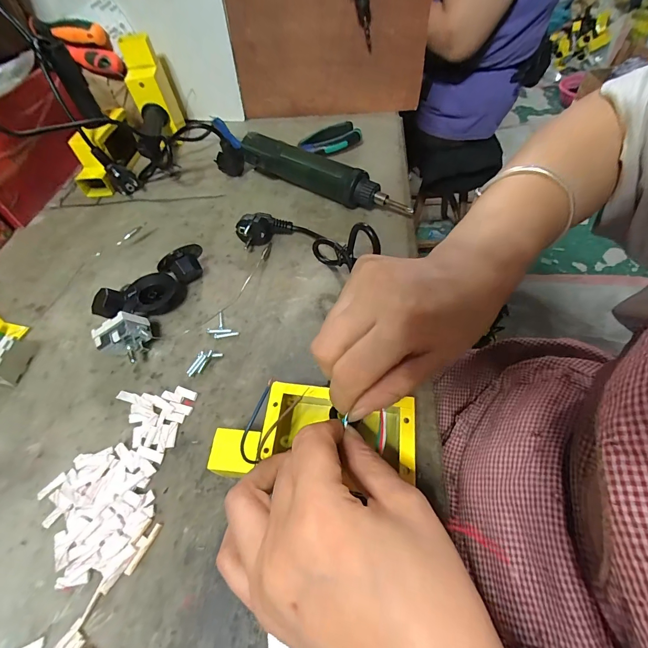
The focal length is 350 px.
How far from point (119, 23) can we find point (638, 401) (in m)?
0.729

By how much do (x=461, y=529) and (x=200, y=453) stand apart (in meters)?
0.256

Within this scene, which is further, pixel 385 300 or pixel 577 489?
pixel 577 489

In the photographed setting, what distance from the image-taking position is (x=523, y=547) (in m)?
0.284

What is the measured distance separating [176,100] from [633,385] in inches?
26.76

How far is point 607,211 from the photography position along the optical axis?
0.275m

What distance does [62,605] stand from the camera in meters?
0.215

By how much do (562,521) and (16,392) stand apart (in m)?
0.469

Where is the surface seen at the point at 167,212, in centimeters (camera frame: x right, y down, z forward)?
(-20.2, -14.3, 44.7)

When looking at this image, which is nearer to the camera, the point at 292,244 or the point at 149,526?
the point at 149,526

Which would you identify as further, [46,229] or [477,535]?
[46,229]

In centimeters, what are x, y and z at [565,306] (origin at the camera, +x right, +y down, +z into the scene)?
(97.8, -7.1, 140.5)

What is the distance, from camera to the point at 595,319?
4.602 ft

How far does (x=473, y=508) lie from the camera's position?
12.93 inches

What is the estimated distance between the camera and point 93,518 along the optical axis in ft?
0.772

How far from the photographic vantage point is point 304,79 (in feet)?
1.815

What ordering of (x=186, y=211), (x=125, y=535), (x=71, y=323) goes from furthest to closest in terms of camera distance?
(x=186, y=211) → (x=71, y=323) → (x=125, y=535)

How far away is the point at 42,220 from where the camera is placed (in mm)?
463

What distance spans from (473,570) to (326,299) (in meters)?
0.281

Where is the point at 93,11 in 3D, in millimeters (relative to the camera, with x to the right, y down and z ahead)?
(-323, -438, 486)

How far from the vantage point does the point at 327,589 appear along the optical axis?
11.9 cm

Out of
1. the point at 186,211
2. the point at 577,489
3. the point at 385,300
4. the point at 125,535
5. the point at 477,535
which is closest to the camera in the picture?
the point at 385,300

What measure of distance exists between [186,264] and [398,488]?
0.960 feet
